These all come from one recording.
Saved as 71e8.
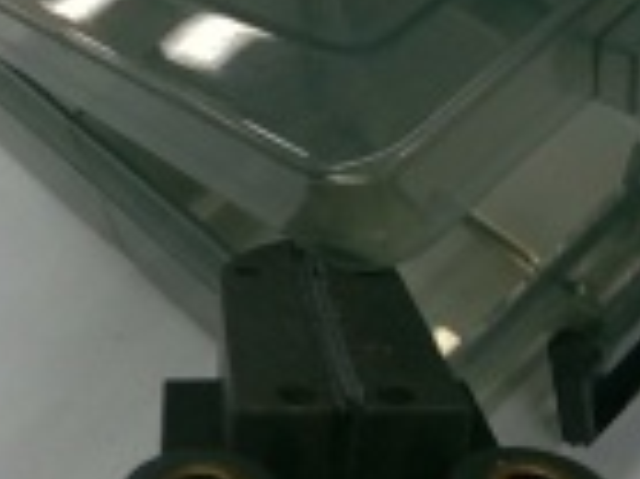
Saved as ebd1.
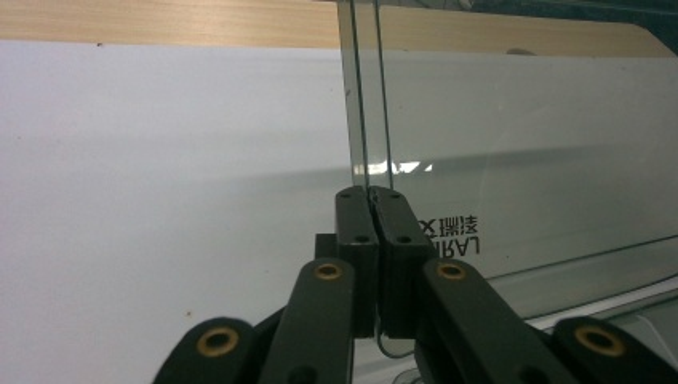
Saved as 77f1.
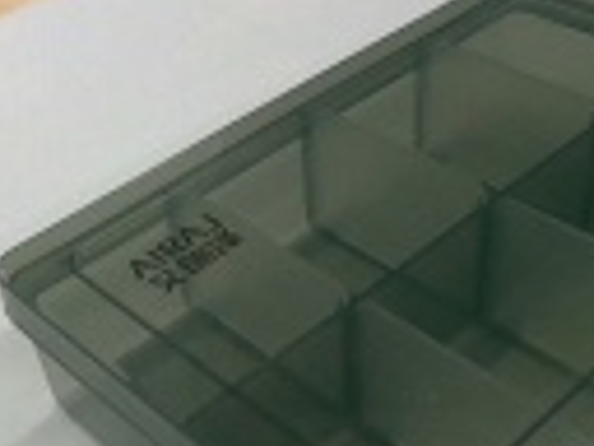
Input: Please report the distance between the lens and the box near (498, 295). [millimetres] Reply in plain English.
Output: Approximately 255 mm.
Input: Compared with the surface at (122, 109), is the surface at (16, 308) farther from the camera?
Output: no
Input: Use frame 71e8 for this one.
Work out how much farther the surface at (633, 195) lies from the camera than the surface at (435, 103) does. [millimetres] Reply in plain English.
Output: Approximately 32 mm.
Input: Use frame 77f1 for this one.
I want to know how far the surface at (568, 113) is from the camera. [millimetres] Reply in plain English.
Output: The camera is 276 mm from the surface at (568, 113).
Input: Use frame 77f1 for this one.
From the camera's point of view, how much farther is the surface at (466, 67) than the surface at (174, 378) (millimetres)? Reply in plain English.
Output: I'd say 93 mm.
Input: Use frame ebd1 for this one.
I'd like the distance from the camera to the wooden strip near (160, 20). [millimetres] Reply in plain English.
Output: About 252 mm.
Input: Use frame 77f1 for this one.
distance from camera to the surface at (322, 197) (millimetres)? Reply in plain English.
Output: Depth: 293 mm.
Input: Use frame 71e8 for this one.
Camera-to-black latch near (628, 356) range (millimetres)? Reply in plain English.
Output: About 143 mm.
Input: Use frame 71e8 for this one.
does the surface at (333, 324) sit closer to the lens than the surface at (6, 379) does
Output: yes
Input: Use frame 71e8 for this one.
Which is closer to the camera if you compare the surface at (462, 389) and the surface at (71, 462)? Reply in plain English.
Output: The surface at (462, 389) is nearer the lens.
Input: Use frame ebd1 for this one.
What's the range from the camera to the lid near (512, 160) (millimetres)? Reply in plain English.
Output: I'd say 193 mm.
